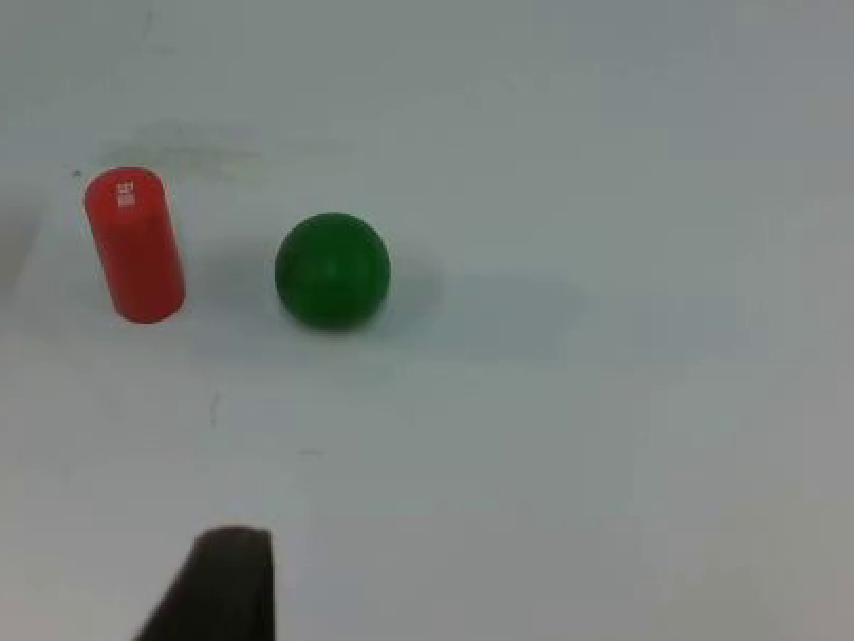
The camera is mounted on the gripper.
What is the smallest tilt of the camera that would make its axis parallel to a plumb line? 38 deg
